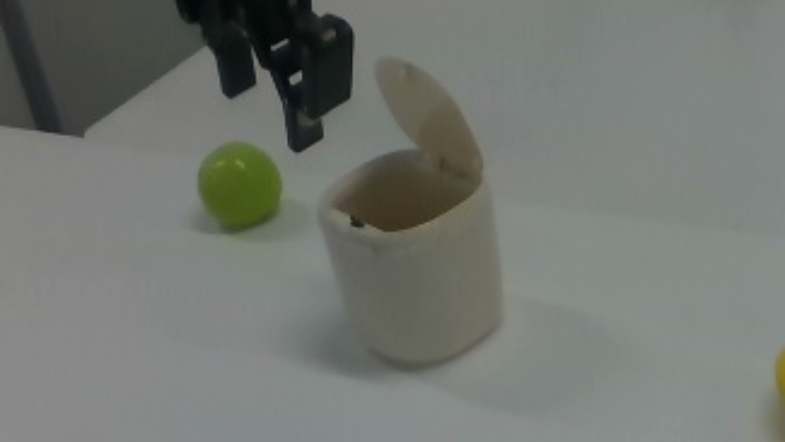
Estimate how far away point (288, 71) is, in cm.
81.0
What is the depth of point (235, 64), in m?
0.877
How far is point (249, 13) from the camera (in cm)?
78.8
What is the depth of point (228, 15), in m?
0.821
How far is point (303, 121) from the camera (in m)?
0.835
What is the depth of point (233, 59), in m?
0.873
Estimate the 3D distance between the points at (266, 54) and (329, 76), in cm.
3.9
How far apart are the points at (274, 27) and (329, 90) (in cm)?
4.7
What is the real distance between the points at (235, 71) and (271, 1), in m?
0.116
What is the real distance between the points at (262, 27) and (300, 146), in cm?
8.3
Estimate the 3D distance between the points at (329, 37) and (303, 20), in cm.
1.8
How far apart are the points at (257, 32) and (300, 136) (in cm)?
7.5
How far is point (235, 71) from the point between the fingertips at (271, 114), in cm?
3.5
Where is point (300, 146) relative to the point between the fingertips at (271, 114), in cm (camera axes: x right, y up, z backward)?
2.1, -2.1, 2.6
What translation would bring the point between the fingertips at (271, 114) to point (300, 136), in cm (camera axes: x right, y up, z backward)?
2.2, -1.6, 3.0
